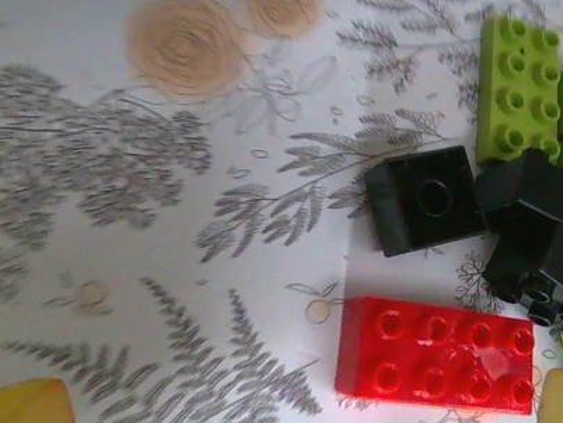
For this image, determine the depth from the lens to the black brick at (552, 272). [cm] About 18.0 centimeters from the camera.
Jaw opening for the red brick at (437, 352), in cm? It's about 3.2 centimeters across.
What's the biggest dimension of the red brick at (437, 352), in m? Best guess, 0.066 meters.
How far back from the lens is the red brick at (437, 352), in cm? The red brick at (437, 352) sits about 17.5 centimeters away.
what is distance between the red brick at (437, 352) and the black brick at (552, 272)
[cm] They're about 4.7 centimeters apart.
